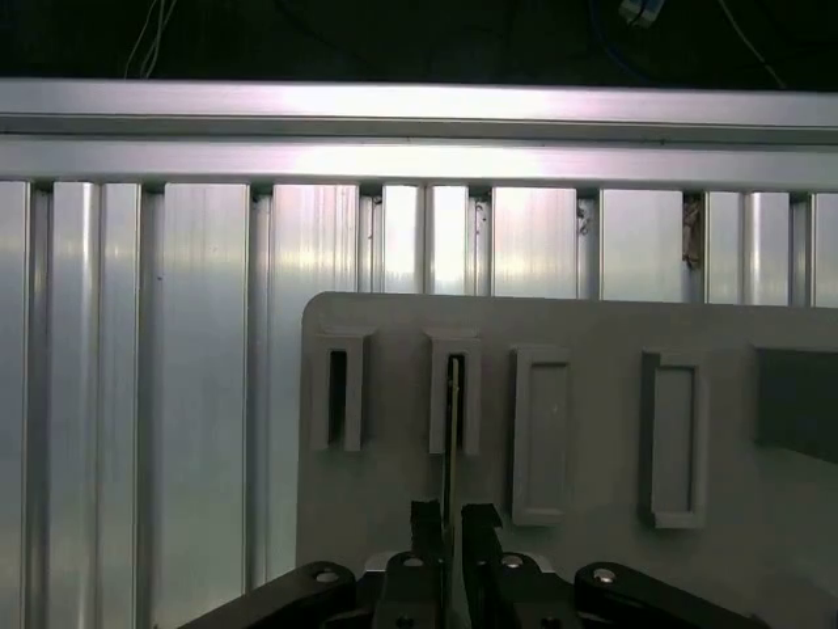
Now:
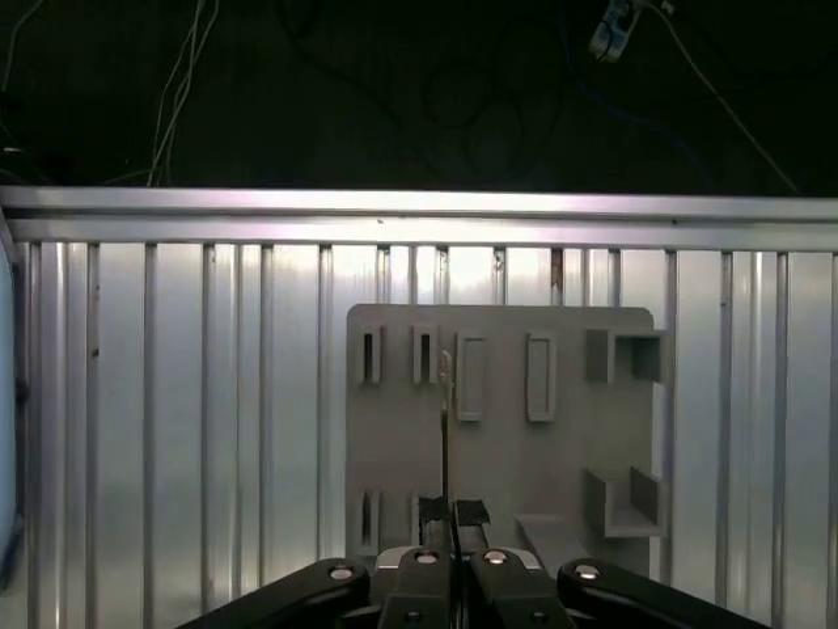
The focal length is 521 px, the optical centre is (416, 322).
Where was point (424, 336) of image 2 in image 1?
[454, 357]
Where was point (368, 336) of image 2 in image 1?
[339, 354]
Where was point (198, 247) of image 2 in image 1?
[21, 184]
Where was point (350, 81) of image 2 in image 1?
[342, 48]
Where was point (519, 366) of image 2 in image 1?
[630, 414]
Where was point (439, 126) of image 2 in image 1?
hidden
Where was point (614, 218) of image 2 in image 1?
[798, 138]
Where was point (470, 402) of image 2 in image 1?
[539, 490]
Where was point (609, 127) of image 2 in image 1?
hidden
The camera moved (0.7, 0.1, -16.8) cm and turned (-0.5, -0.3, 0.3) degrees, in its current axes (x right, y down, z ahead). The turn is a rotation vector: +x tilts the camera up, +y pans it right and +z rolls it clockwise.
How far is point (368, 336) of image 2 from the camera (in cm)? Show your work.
Same point in image 1: (339, 354)
Lens distortion: small
Without the rotation = (339, 354) rotated by (0.5, 0.3, -0.3) degrees = (342, 350)
Parallax in x = 342 − 368 = -26 px
Pixels from centre = 342 − 416 = -74 px
Depth = (focal length × move right − pixels from centre × move ahead) ÷ parallax = (521 × 0.7 − (-74) × (-16.8)) ÷ (-26) = (364.7 − 1243.2) ÷ (-26) = -878.5 ÷ (-26) = 33.8 cm
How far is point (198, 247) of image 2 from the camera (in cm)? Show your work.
Same point in image 1: (21, 184)
Lens distortion: small
Without the rotation = (21, 184) rotated by (0.5, 0.3, -0.3) degrees = (24, 182)
Parallax in x = 24 − 198 = -174 px
Pixels from centre = 24 − 416 = -392 px
Depth = (focal length × move right − pixels from centre × move ahead) ÷ parallax = (521 × 0.7 − (-392) × (-16.8)) ÷ (-174) = (364.7 − 6585.6) ÷ (-174) = -6220.9 ÷ (-174) = 35.8 cm
